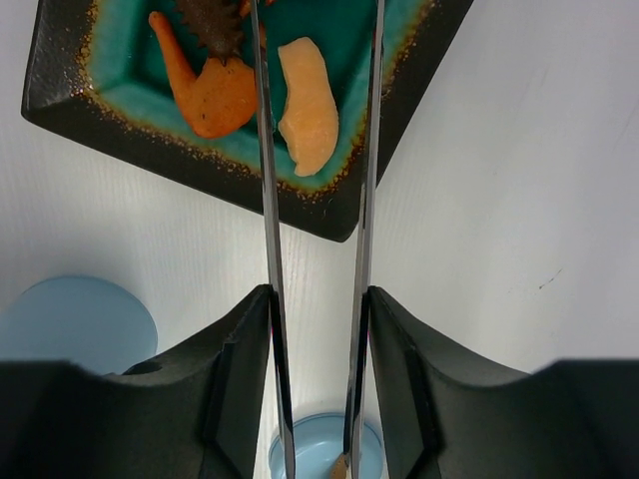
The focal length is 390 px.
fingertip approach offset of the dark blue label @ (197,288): Not visible
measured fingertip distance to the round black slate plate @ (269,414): Not in view
the square teal plate @ (60,100) ahead of fingertips along the gripper's axis: 5 inches
